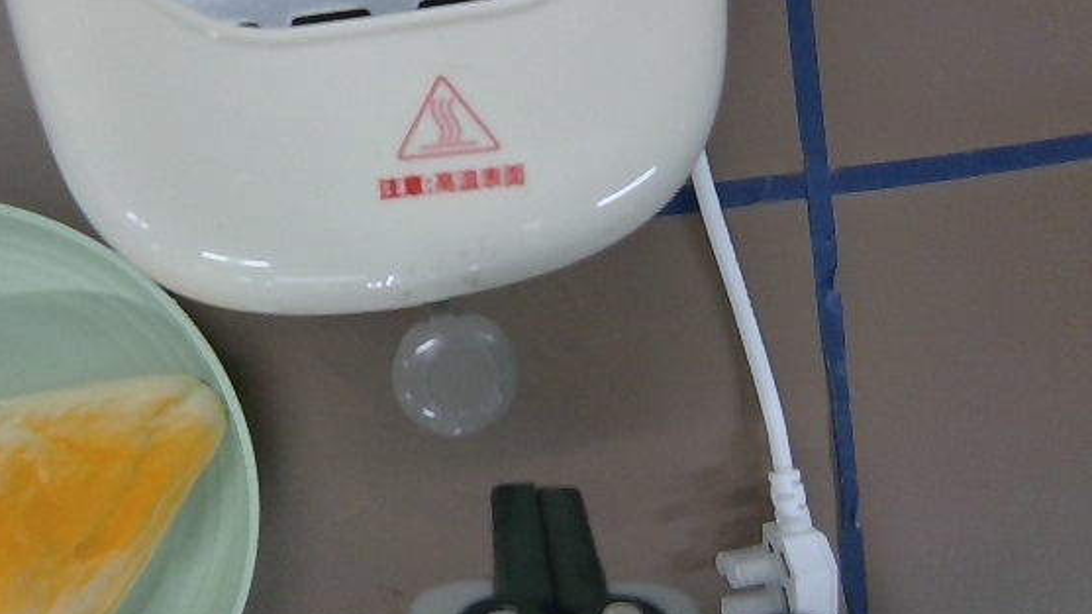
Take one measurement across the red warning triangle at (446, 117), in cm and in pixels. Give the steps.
Real size: about 1.3 cm
Endpoints: (444, 77), (449, 155)
Size in pixels = sqrt((449 - 444)^2 + (155 - 77)^2) = 78 px
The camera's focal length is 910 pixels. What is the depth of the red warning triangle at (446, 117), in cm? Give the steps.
Depth = focal length * real size / size in pixels = 910 * 1.3 / 78 = 15.2 cm
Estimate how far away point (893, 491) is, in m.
0.342
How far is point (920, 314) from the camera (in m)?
0.340
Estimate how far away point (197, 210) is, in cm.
15.3
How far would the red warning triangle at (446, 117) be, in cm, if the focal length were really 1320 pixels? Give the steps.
Depth = focal length * real size / size in pixels = 1320 * 1.3 / 78 = 22.0 cm
